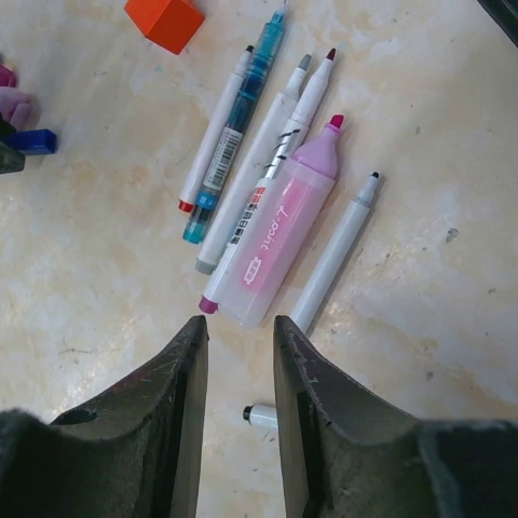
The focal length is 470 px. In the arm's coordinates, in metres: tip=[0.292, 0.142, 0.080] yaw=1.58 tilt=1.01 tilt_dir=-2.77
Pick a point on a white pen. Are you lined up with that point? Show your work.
White pen: pixel (226, 101)
Going straight down, the gripper lands at: (320, 314)
Gap right in the picture ≈ -0.043 m
Gap up in the picture ≈ 0.102 m
Picture right, in the arm's axes = (cos(yaw), sin(yaw)) = (cos(1.58), sin(1.58)) = (-0.009, 1.000)
Picture up, in the arm's axes = (-sin(yaw), cos(yaw)) = (-1.000, -0.009)
Move = gap right × picture right + gap up × picture up = -0.043 × (-0.009, 1.000) + 0.102 × (-1.000, -0.009) = (-0.102, -0.044) m
New position = tip + move = (0.292, 0.142) + (-0.102, -0.044) = (0.190, 0.098) m
Length of the move = √((-0.102)² + (-0.044)²) = 0.111 m
Lined up (within 0.02 m)? 0.111 ≥ 0.02, so no
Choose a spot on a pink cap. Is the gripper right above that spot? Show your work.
Pink cap: pixel (204, 301)
Going straight down, the gripper lands at: (320, 314)
Gap right in the picture ≈ -0.057 m
Gap up in the picture ≈ 0.006 m
Picture right, in the arm's axes = (cos(yaw), sin(yaw)) = (cos(1.58), sin(1.58)) = (-0.009, 1.000)
Picture up, in the arm's axes = (-sin(yaw), cos(yaw)) = (-1.000, -0.009)
Move = gap right × picture right + gap up × picture up = -0.057 × (-0.009, 1.000) + 0.006 × (-1.000, -0.009) = (-0.005, -0.057) m
New position = tip + move = (0.292, 0.142) + (-0.005, -0.057) = (0.287, 0.085) m
Length of the move = √((-0.005)² + (-0.057)²) = 0.057 m
Lined up (within 0.02 m)? 0.057 ≥ 0.02, so no
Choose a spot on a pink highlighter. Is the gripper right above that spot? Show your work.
Pink highlighter: pixel (283, 220)
Going straight down, the gripper lands at: (320, 314)
Gap right in the picture ≈ -0.011 m
Gap up in the picture ≈ 0.041 m
Picture right, in the arm's axes = (cos(yaw), sin(yaw)) = (cos(1.58), sin(1.58)) = (-0.009, 1.000)
Picture up, in the arm's axes = (-sin(yaw), cos(yaw)) = (-1.000, -0.009)
Move = gap right × picture right + gap up × picture up = -0.011 × (-0.009, 1.000) + 0.041 × (-1.000, -0.009) = (-0.041, -0.011) m
New position = tip + move = (0.292, 0.142) + (-0.041, -0.011) = (0.251, 0.131) m
Length of the move = √((-0.041)² + (-0.011)²) = 0.042 m
Lined up (within 0.02 m)? 0.042 ≥ 0.02, so no
